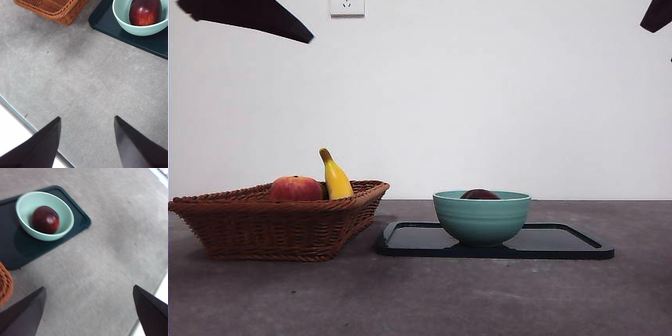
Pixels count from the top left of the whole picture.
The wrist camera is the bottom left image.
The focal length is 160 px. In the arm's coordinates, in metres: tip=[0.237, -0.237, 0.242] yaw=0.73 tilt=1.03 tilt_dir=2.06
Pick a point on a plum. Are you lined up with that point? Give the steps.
Plum: at (45, 219)
Where the gripper would land if it went straight down: (47, 334)
Gap right in the image ≈ -0.046 m
Gap up in the image ≈ 0.210 m
Image right, in the arm's axes = (cos(yaw), sin(yaw)) = (cos(0.73), sin(0.73)) = (0.745, 0.667)
Image up, in the arm's axes = (-sin(yaw), cos(yaw)) = (-0.667, 0.745)
Move = gap right × image right + gap up × image up = -0.046 × (0.745, 0.667) + 0.210 × (-0.667, 0.745) = (-0.174, 0.126) m
Goal = tip + move = (0.237, -0.237) + (-0.174, 0.126) = (0.063, -0.111) m
Distance to move = √((-0.174)² + 0.126²) = 0.215 m
Lined up (within 0.02 m)? 0.215 ≥ 0.02, so no
